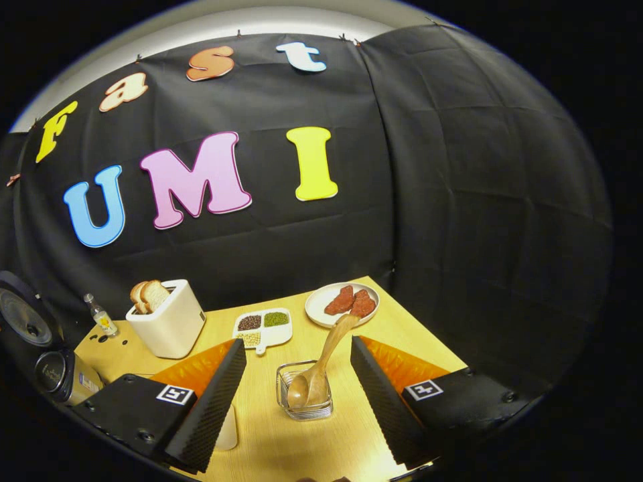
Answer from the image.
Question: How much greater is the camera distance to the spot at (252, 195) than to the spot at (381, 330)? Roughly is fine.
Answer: 25 centimeters

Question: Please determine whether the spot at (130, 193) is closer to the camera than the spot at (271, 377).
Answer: no

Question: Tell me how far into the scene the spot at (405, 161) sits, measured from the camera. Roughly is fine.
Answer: 86 centimeters

